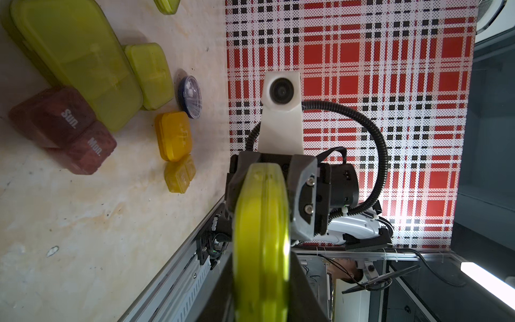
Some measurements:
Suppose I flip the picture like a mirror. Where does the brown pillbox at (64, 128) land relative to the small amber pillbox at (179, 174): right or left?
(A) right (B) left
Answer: A
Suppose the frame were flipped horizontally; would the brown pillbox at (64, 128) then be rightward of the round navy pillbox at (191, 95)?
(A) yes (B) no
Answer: A
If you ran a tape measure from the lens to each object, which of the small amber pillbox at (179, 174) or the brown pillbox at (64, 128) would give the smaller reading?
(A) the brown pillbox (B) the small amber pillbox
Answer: A
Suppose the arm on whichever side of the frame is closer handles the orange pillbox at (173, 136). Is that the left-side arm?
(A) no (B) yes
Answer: B
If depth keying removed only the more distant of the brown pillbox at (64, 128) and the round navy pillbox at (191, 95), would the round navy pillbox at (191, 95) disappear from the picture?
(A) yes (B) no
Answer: A
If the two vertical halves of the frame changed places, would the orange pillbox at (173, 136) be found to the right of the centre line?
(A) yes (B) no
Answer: A
